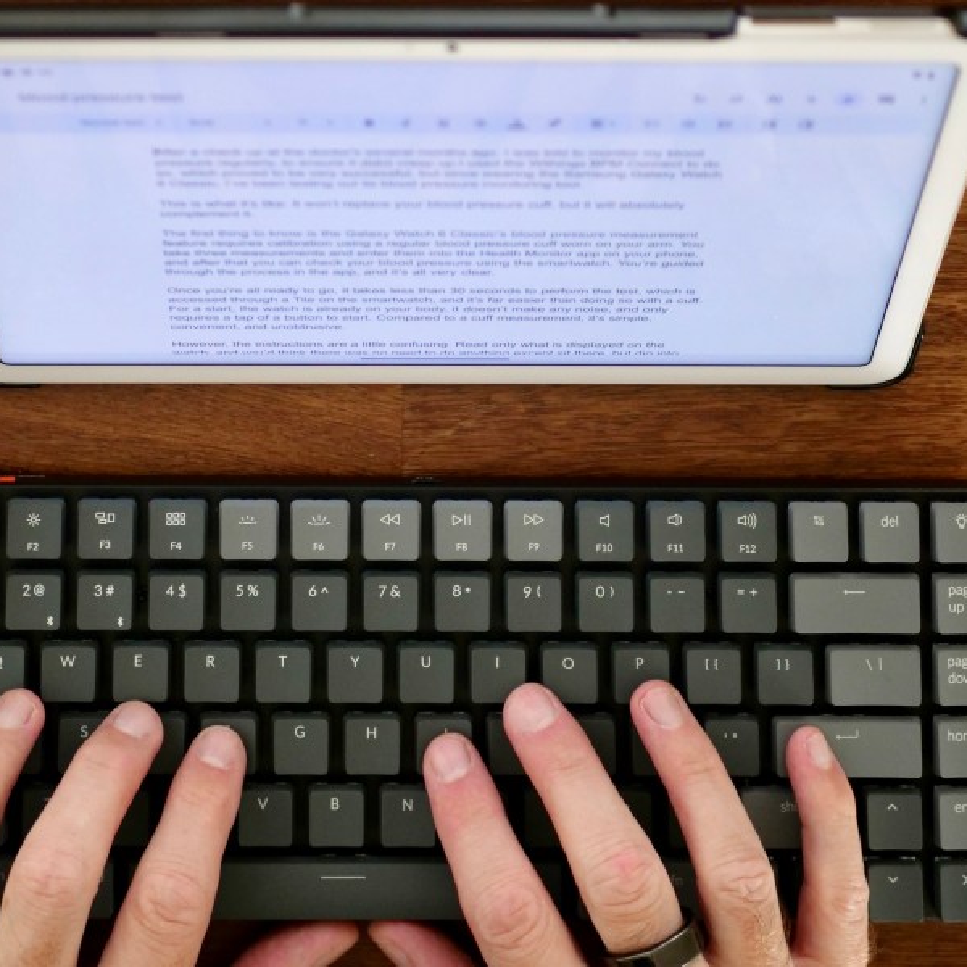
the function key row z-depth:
40 centimeters.
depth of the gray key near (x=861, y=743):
40 centimeters.
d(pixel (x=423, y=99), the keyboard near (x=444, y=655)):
15 centimeters.
